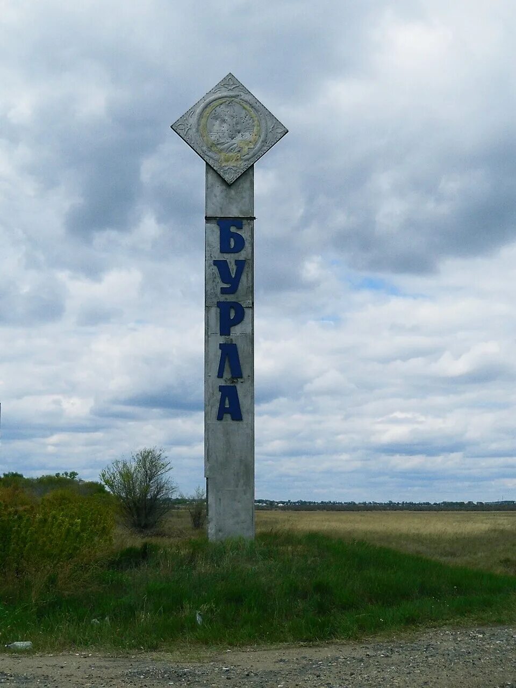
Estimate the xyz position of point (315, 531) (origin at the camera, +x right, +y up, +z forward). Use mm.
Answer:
(1754, -5756, 24875)

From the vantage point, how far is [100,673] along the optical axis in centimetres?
959

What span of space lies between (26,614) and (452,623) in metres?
6.83

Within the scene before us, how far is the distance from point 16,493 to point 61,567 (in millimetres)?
24248

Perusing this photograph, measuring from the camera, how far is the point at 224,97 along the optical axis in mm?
23000

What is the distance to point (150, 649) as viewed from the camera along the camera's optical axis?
36.7 ft

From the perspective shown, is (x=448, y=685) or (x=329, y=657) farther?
(x=329, y=657)

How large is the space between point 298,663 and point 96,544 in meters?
7.27

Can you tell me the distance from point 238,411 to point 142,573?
619cm

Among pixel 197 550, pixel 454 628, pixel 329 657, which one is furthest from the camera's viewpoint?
pixel 197 550

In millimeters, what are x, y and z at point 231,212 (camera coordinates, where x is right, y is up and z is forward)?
(-725, 3594, 22109)

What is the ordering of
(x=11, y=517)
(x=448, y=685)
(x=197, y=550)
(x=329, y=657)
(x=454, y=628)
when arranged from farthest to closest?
(x=197, y=550)
(x=11, y=517)
(x=454, y=628)
(x=329, y=657)
(x=448, y=685)

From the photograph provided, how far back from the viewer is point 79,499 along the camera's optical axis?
3312 centimetres

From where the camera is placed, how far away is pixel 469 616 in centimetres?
1362

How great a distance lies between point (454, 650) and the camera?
35.7 feet

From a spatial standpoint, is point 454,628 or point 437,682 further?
point 454,628

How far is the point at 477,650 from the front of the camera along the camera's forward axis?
35.7ft

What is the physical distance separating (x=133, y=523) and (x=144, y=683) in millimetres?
28463

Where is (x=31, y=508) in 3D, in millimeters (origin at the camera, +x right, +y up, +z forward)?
(-5128, -3717, 18375)

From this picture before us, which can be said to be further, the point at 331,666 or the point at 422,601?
the point at 422,601

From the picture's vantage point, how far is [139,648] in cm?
1120

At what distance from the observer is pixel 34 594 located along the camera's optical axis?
1380cm

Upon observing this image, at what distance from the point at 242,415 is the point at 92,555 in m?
6.49
